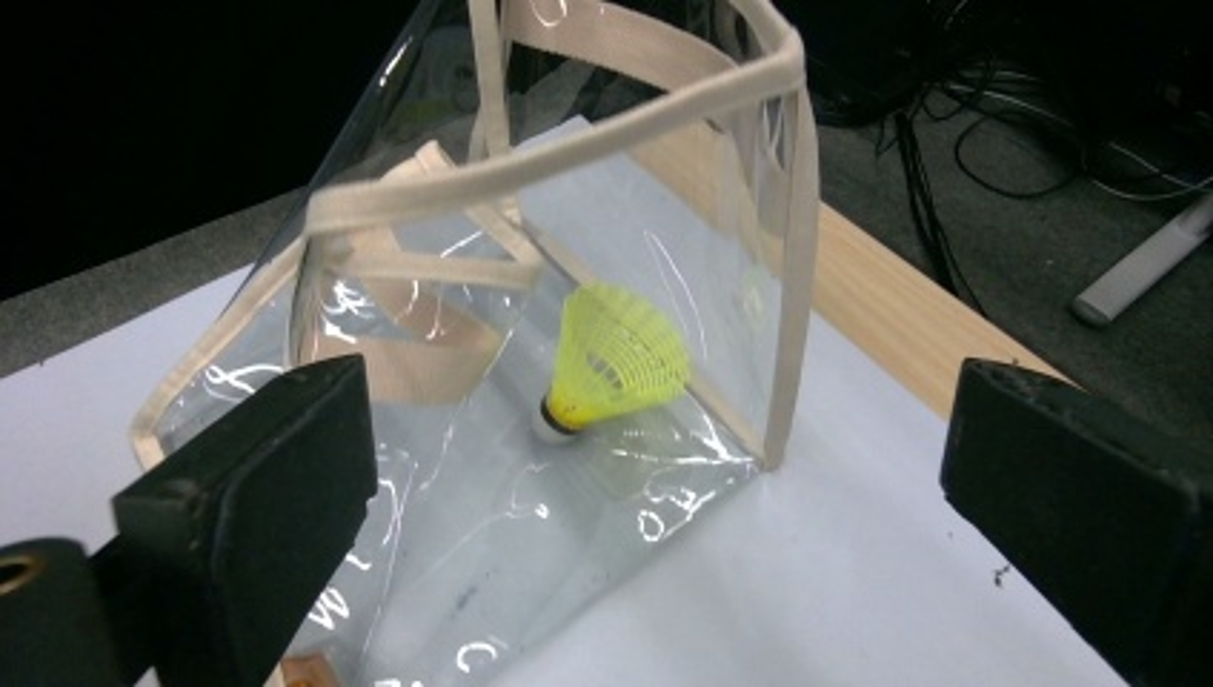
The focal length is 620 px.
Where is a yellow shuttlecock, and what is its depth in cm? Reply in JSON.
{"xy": [622, 373], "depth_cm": 28.6}
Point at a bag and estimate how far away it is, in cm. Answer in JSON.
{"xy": [570, 362], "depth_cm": 29.2}
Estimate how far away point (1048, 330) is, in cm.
115.5
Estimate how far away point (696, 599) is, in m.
0.28
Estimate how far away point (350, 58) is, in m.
0.99
